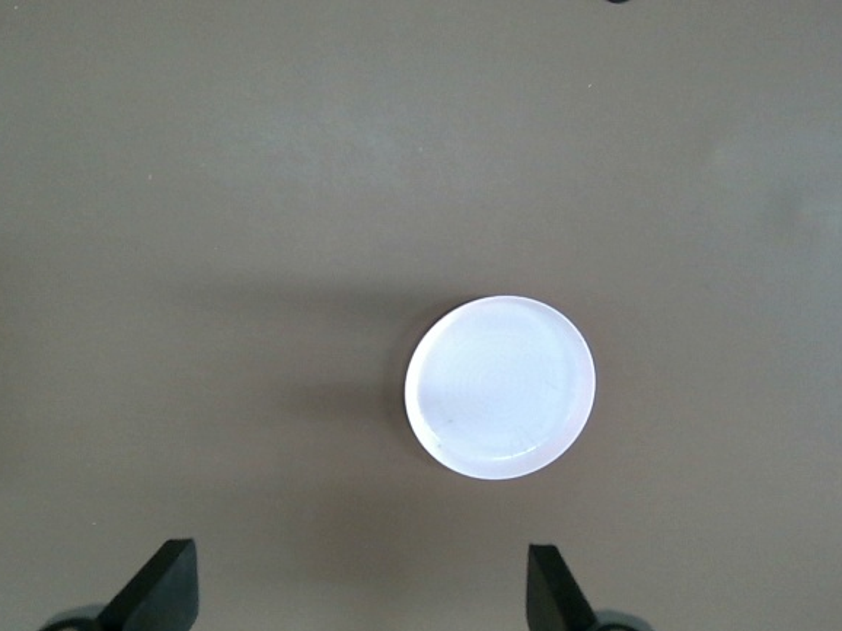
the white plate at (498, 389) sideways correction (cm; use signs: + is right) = 10.8
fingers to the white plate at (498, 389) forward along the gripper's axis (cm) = 39.1
